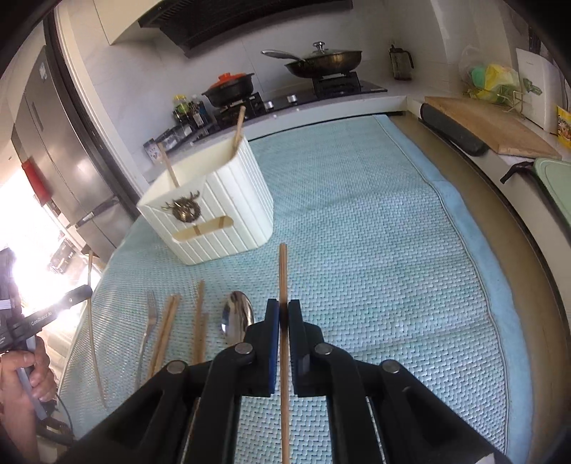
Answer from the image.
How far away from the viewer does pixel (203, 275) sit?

11.4 inches

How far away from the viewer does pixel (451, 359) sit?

4.8 inches

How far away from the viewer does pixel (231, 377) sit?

2.4 inches

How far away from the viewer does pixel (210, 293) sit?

10.4 inches

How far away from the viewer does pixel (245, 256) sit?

11.3 inches

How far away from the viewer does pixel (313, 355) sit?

3.0 inches

